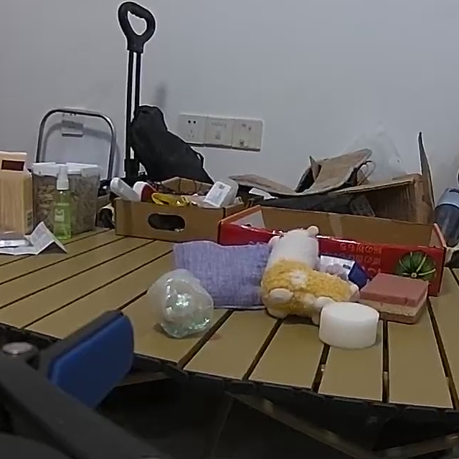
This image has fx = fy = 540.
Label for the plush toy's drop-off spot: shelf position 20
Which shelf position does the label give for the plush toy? The label gives shelf position 20.
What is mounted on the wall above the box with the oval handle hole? A panel of sockets
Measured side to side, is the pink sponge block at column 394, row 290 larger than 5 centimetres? yep
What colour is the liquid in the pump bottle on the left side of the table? Light green
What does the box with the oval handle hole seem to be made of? It seems to be made of cardboard.
